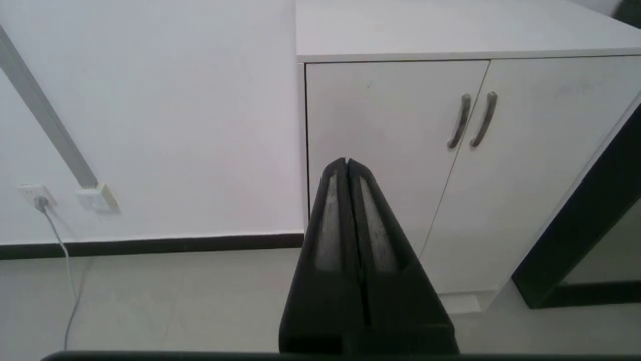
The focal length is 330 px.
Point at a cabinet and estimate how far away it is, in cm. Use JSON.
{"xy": [440, 120], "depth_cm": 48.8}
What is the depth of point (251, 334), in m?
0.923
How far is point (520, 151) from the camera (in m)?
0.542
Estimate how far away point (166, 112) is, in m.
0.756
